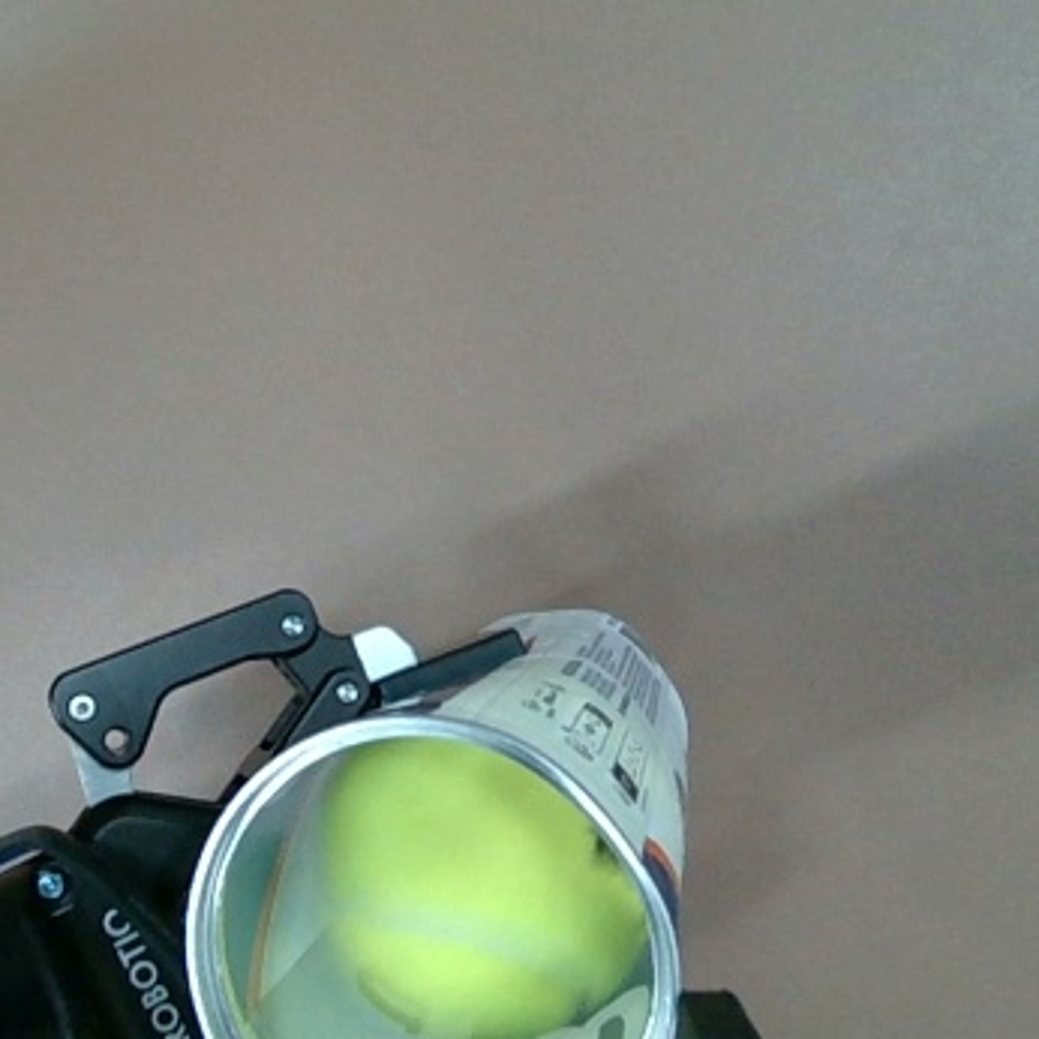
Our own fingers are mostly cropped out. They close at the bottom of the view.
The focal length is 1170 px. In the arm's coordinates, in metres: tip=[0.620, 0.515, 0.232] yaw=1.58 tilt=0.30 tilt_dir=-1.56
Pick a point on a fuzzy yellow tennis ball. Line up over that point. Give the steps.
Fuzzy yellow tennis ball: pixel (487, 917)
Where the gripper would land: (417, 909)
Gap right in the picture ≈ 0.013 m
Gap up in the picture ≈ 0.000 m
Picture right, in the arm's axes = (cos(yaw), sin(yaw)) = (cos(1.58), sin(1.58)) = (-0.009, 1.000)
Picture up, in the arm's axes = (-sin(yaw), cos(yaw)) = (-1.000, -0.009)
Move = gap right × picture right + gap up × picture up = 0.013 × (-0.009, 1.000) + 0.000 × (-1.000, -0.009) = (0.000, 0.013) m
New position = tip + move = (0.620, 0.515) + (0.000, 0.013) = (0.620, 0.528) m
Length of the move = √(0.000² + 0.013²) = 0.013 m
Already lined up (within 0.02 m)? 0.013 < 0.02, so yes
